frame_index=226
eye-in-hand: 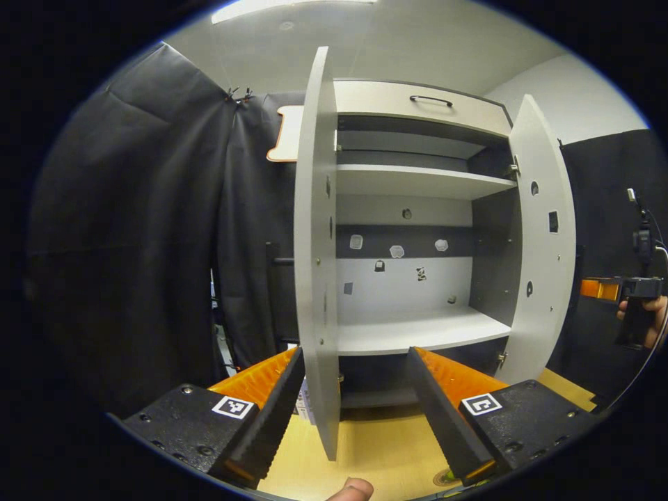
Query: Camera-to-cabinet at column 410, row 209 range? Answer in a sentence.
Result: The depth of the cabinet at column 410, row 209 is 0.690 m.
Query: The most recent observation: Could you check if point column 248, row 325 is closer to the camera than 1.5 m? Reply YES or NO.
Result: YES
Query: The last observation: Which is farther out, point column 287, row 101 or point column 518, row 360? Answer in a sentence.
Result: As for point column 287, row 101 and point column 518, row 360, the farther away is point column 287, row 101.
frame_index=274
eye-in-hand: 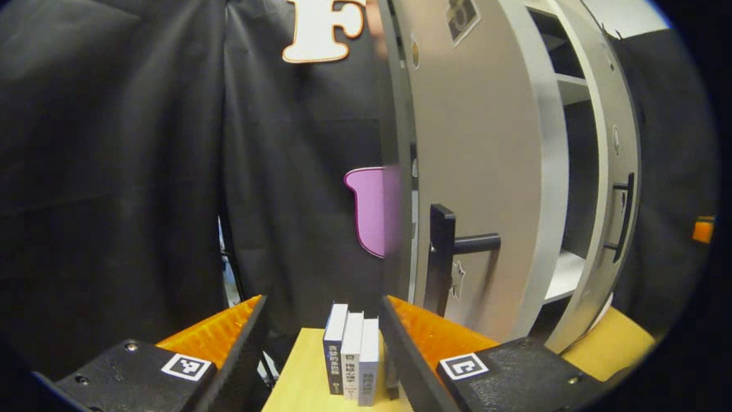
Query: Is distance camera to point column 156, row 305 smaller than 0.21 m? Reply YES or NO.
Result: NO
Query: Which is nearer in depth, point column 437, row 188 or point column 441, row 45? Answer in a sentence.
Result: Between point column 437, row 188 and point column 441, row 45, the one more in the foreground is point column 441, row 45.
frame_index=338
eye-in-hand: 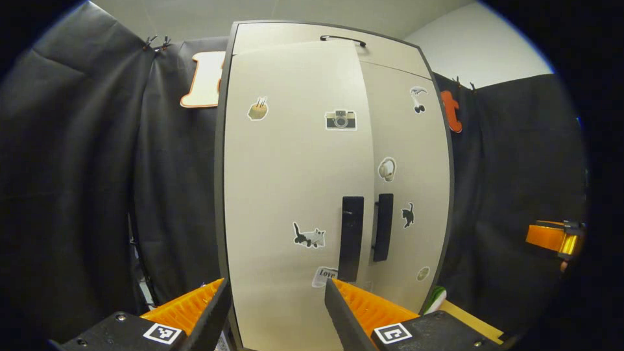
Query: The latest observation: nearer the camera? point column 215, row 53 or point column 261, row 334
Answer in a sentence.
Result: Measured from the camera, the closer of point column 215, row 53 and point column 261, row 334 is point column 261, row 334.
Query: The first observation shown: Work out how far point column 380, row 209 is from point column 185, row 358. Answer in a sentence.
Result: Between point column 380, row 209 and point column 185, row 358, the distance is 0.842 m.
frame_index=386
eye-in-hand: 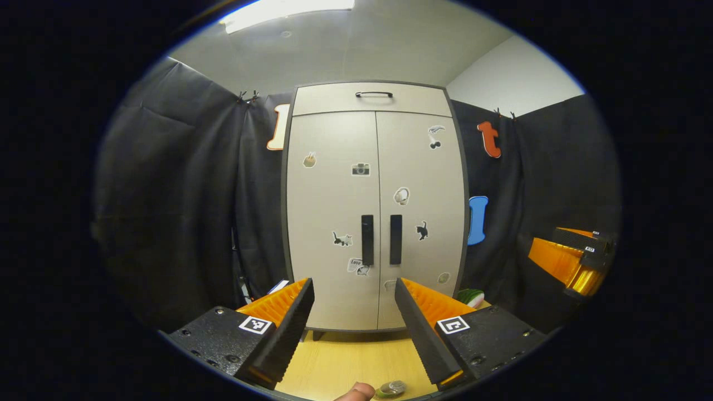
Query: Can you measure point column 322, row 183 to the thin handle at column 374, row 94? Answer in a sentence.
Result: The 3D distance between point column 322, row 183 and the thin handle at column 374, row 94 comes to 0.348 m.
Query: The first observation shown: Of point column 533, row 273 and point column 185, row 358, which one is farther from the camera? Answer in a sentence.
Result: Of point column 185, row 358 and point column 533, row 273, the camera is farther from point column 185, row 358.
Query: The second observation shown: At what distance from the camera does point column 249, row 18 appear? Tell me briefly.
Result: Point column 249, row 18 is at a depth of 0.542 m.
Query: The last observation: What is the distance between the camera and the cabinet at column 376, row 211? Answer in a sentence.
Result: From the lens, the cabinet at column 376, row 211 is about 0.438 m away.
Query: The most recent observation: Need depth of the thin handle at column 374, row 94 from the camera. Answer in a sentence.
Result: The camera is separated from the thin handle at column 374, row 94 by 0.445 m.
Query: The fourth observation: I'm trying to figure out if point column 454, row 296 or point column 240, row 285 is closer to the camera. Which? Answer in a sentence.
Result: When point column 454, row 296 and point column 240, row 285 are compared by distance to the camera, the closer is point column 454, row 296.
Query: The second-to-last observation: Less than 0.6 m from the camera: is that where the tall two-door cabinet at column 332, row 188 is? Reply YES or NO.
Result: YES
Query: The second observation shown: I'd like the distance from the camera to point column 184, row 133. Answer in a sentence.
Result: Point column 184, row 133 appears at a camera distance of 0.442 m.
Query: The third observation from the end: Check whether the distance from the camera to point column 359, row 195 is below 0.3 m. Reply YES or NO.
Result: NO
